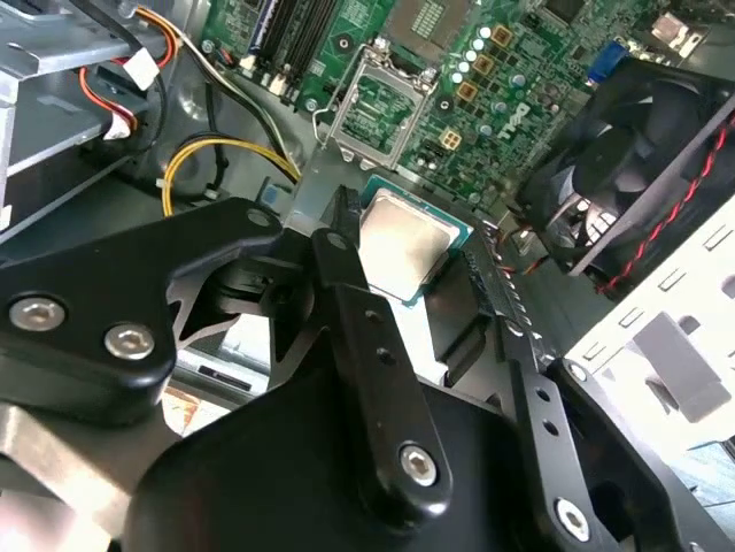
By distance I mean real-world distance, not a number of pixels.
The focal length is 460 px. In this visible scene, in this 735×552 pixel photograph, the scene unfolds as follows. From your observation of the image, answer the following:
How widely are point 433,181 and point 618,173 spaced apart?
0.141 meters

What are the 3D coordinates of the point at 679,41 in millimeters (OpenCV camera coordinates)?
(175, -129, 251)

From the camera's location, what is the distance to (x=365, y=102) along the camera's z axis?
0.984 ft

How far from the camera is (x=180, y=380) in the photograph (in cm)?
22.2

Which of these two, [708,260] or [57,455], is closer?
[57,455]

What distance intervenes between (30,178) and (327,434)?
21.7cm

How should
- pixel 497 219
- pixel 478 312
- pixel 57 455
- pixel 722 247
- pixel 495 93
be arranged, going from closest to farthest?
pixel 57 455, pixel 478 312, pixel 722 247, pixel 495 93, pixel 497 219

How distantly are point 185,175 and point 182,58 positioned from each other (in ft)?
0.269

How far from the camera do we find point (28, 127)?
0.713ft

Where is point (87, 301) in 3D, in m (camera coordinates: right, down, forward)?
(-0.042, 0.004, 0.067)

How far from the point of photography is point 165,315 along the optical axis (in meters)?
0.072

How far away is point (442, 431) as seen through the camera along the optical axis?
7.9 cm

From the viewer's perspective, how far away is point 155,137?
0.317 meters

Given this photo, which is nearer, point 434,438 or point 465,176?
point 434,438

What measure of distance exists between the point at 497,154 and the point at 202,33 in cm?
20.7

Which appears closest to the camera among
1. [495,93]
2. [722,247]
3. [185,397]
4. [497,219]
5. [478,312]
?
[478,312]

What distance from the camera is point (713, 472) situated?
1861mm

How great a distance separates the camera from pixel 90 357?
0.197 ft

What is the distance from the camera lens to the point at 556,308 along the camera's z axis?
244 mm

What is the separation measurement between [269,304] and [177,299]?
2.6cm

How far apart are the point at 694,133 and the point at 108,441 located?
8.10 inches

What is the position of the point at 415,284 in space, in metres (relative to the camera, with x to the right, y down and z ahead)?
(0.017, 0.004, 0.157)

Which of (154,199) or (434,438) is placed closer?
(434,438)
